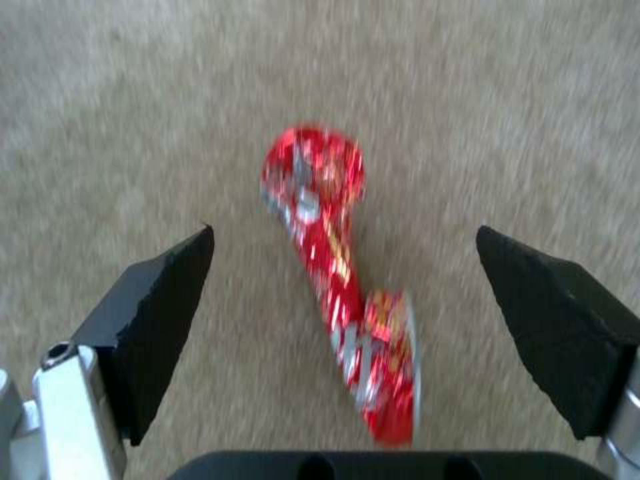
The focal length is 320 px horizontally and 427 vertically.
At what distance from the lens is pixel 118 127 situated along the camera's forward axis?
252 mm

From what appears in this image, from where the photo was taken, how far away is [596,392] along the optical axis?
0.07 meters

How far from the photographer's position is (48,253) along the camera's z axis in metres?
0.23

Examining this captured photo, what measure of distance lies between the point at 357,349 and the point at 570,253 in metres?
0.15

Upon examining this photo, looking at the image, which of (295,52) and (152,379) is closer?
(152,379)

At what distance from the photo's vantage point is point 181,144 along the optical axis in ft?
0.80

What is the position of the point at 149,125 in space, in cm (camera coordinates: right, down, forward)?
(-13.5, -6.7, 25.2)

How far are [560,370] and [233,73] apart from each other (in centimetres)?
25.8

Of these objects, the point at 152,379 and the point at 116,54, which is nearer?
the point at 152,379

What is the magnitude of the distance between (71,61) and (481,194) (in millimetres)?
341

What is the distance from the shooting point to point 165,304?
0.09m

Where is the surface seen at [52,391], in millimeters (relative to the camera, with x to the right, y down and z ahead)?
(-53, 23, 63)

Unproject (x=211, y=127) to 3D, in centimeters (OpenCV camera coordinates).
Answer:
(-8.5, -6.5, 24.8)

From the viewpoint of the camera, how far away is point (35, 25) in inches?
11.36

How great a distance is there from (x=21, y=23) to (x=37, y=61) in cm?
4.4

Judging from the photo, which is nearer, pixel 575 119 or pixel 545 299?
pixel 545 299

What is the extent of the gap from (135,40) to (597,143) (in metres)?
0.37

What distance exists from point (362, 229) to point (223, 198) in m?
0.10

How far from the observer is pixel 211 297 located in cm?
21.4

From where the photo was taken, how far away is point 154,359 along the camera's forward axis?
84mm

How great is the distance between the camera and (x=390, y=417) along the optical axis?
0.504 feet
